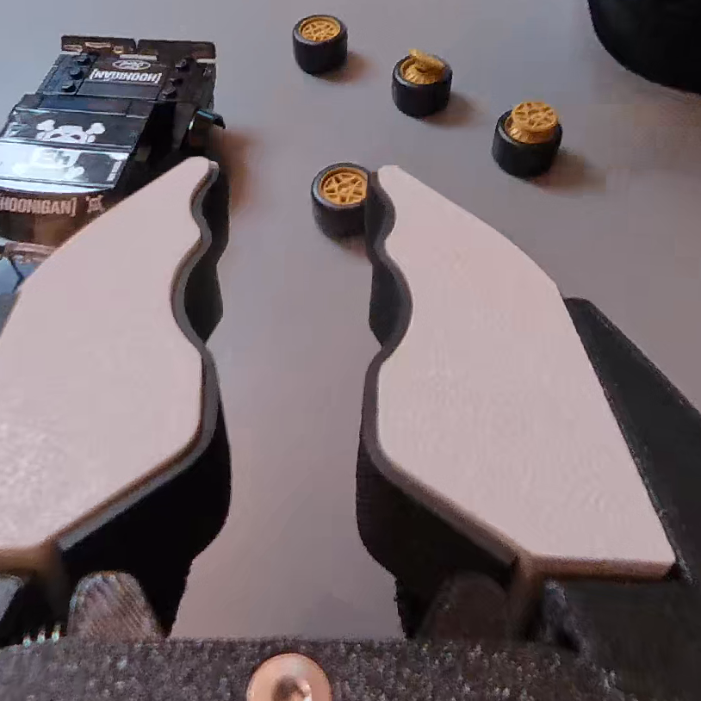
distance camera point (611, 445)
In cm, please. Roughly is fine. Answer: 8 cm
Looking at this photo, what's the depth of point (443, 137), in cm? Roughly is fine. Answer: 26 cm
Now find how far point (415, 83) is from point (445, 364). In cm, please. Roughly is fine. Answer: 20 cm
